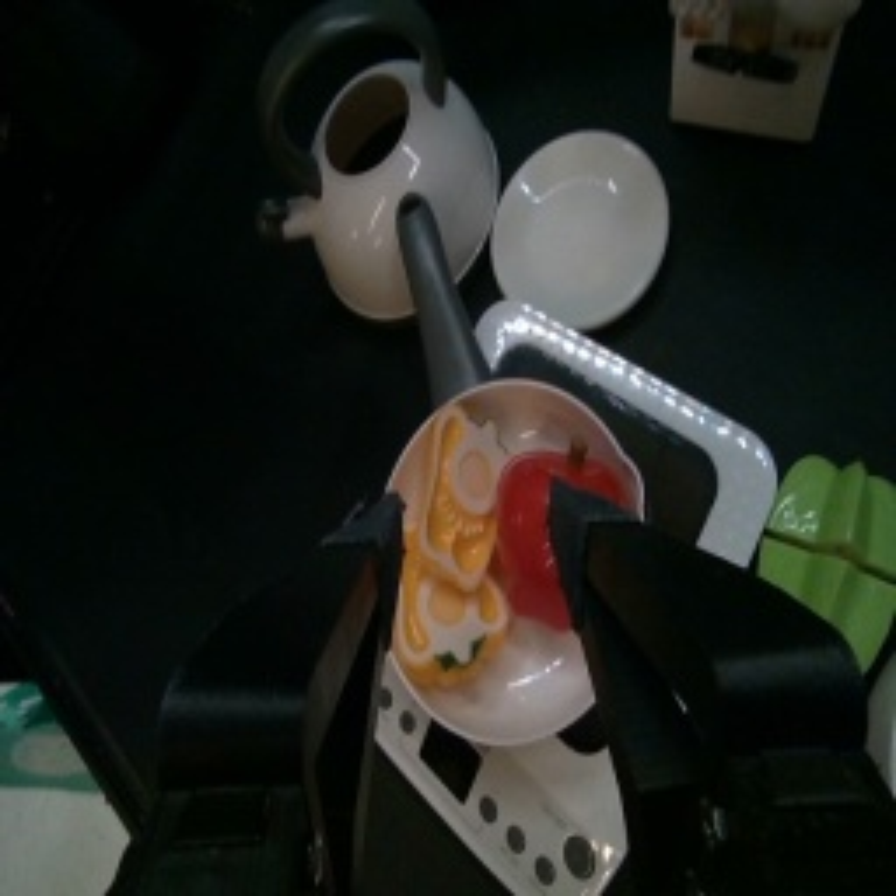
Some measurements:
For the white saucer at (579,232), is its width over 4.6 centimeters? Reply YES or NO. YES
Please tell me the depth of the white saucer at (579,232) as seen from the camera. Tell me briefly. Along the camera's viewing axis, the white saucer at (579,232) is 32.2 centimeters out.
